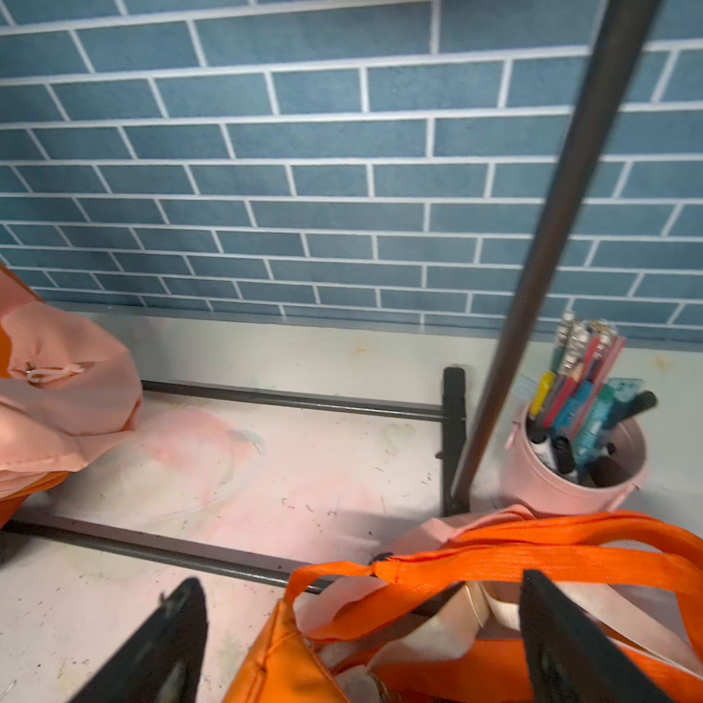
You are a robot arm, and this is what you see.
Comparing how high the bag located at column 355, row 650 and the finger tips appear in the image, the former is lower.
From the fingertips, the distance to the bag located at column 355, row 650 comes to 10.6 in.
